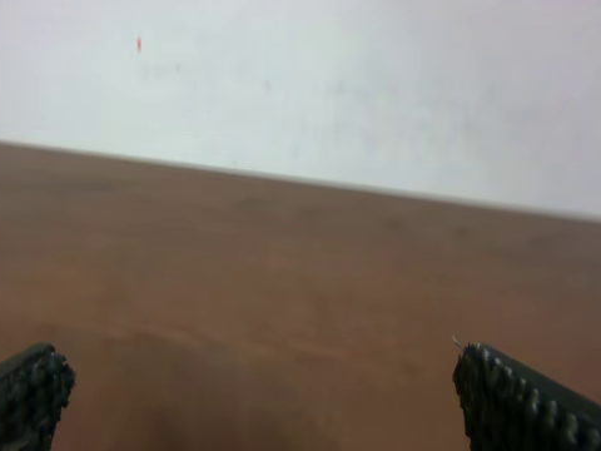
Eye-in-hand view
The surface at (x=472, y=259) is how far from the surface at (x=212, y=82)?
It comes to 41.0 cm.
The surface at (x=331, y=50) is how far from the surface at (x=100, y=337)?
It comes to 44.2 cm.
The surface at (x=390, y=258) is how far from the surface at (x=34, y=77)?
It comes to 54.1 cm.
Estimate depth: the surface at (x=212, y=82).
Roughly 55.4 cm from the viewpoint.
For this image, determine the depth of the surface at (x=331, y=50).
54.2 cm or so.
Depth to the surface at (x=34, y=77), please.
About 53.8 cm.
